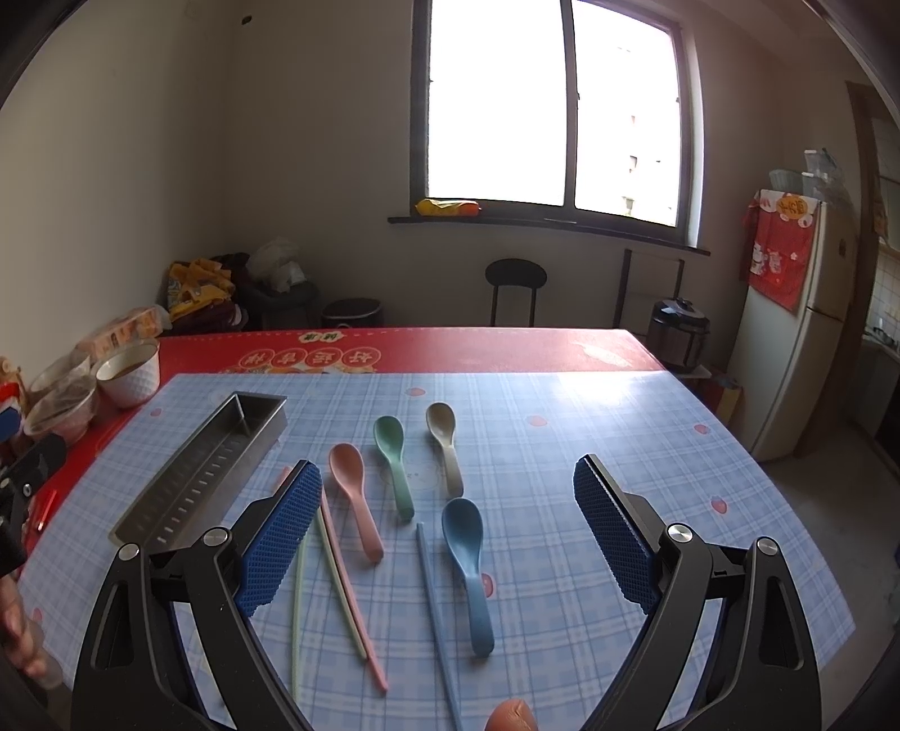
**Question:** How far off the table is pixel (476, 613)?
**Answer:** It's 18 millimeters up.

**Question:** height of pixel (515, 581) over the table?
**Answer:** Its height is 0 millimeters.

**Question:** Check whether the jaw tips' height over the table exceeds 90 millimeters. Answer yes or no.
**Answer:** yes

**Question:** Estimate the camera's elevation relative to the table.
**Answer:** The camera is at 274 millimeters.

